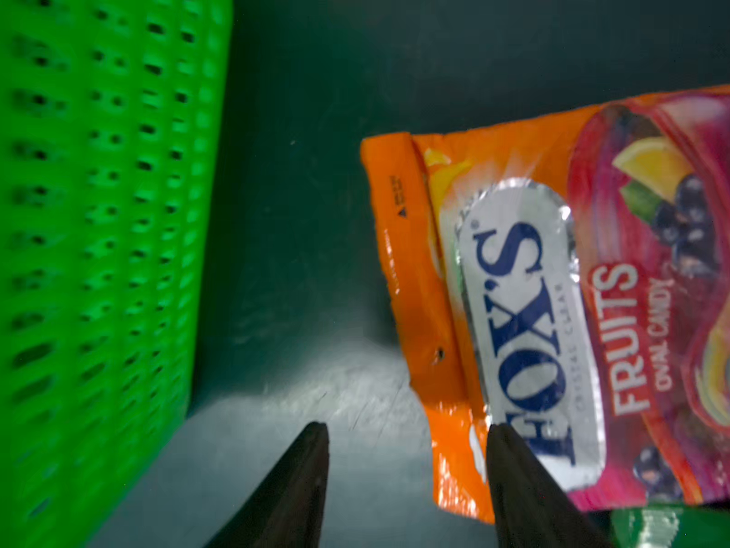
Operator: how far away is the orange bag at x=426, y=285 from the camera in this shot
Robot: 10 centimetres
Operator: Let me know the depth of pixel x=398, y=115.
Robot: 11 centimetres
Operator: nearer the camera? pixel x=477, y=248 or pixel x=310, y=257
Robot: pixel x=477, y=248
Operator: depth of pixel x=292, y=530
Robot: 7 centimetres
